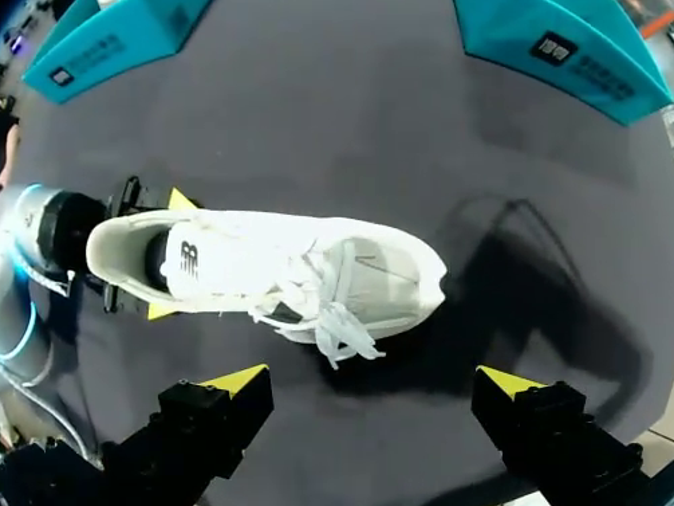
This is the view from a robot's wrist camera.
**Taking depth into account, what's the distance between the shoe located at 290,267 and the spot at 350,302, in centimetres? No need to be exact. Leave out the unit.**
5

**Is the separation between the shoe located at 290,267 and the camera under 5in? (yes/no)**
no

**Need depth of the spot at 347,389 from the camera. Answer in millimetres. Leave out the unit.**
256

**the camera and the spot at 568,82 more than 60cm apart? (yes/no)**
no

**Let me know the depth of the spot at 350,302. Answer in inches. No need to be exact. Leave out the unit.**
8

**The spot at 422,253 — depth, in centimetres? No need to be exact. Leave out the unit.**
21

